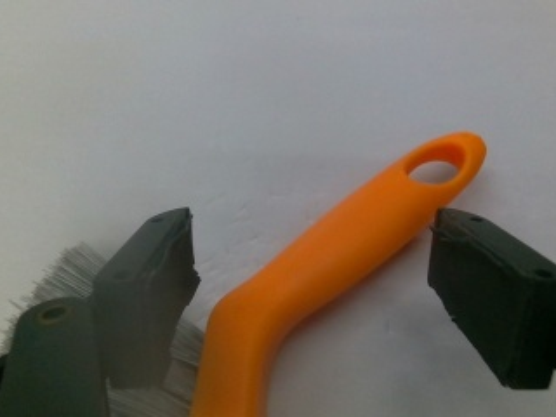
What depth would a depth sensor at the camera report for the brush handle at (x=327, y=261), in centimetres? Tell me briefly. It's about 10.0 cm away.
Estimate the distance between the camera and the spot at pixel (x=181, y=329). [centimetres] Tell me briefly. About 9.6 cm.
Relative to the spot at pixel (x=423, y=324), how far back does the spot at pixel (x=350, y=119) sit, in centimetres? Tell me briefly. Estimated 5.9 cm.
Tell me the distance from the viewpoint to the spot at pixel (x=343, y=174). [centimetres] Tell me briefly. Depth: 15.3 cm.
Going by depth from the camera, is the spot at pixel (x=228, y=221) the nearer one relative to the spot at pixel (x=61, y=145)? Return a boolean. True
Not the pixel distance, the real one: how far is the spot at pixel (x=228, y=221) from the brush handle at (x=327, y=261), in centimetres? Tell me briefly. Approximately 5.4 cm.
